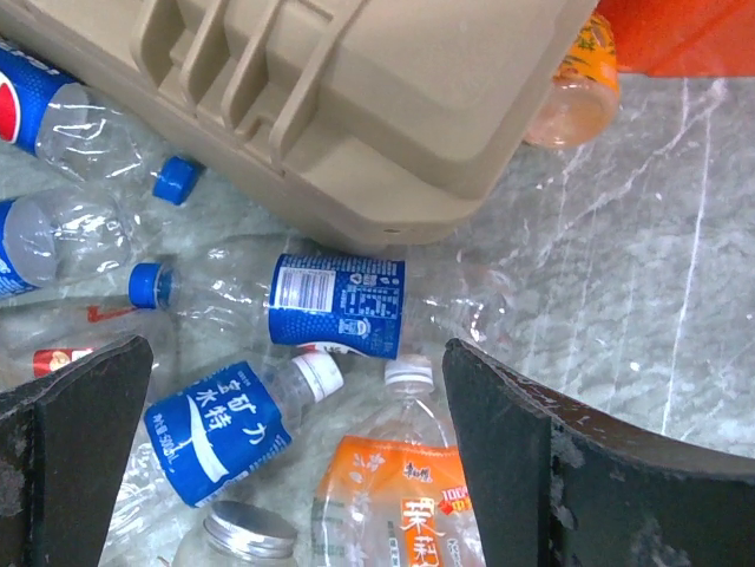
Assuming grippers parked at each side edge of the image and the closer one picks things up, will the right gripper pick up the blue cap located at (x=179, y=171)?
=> no
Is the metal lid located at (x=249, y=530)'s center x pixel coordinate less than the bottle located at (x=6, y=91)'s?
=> no
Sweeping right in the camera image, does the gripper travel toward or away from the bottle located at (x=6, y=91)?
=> away from
